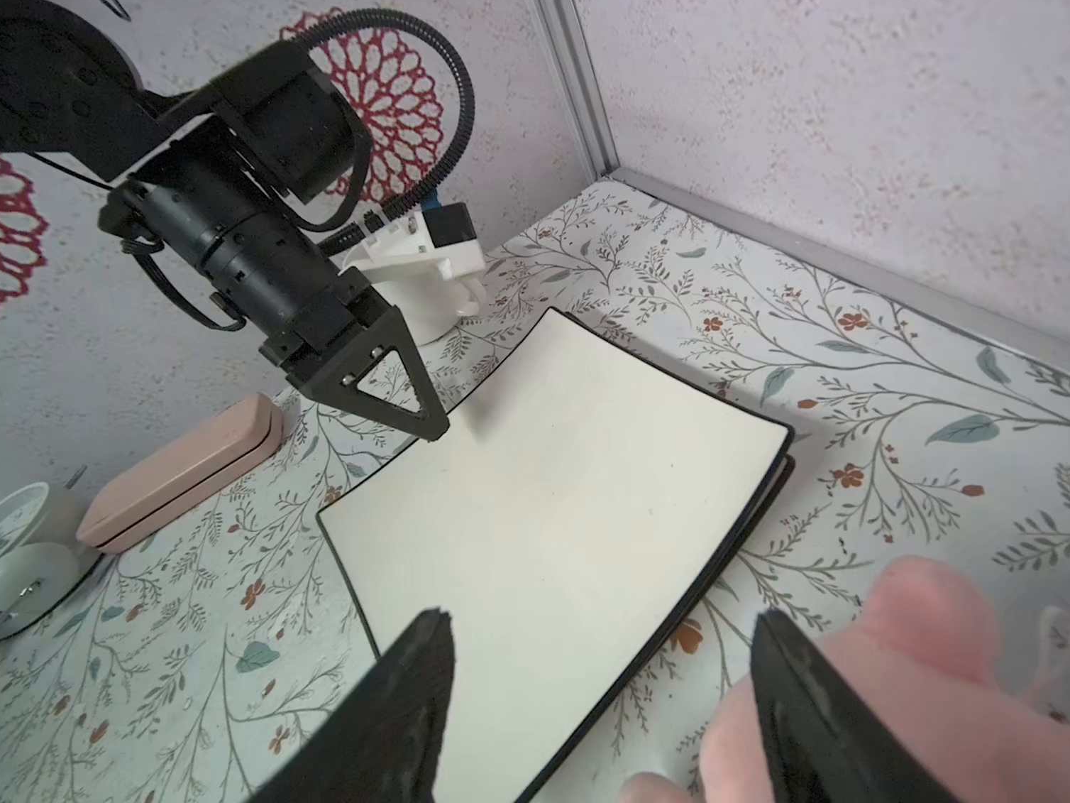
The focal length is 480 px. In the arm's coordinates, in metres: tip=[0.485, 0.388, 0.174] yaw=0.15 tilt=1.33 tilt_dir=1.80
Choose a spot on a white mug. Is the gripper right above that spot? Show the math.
White mug: pixel (427, 304)
Going straight down, the gripper lands at: (692, 759)
Offset right in the image ~ -0.200 m
Offset up in the image ~ 0.332 m
Image right, in the arm's axes = (cos(yaw), sin(yaw)) = (cos(0.15), sin(0.15)) = (0.989, 0.149)
Image up, in the arm's axes = (-sin(yaw), cos(yaw)) = (-0.149, 0.989)
Move = offset right * image right + offset up * image up = -0.200 * (0.989, 0.149) + 0.332 * (-0.149, 0.989) = (-0.247, 0.299) m
New position = tip + move = (0.485, 0.388) + (-0.247, 0.299) = (0.238, 0.687) m
Length of the move = sqrt((-0.247)**2 + 0.299**2) = 0.388 m
Lined up (within 0.02 m)? 0.388 >= 0.02, so no
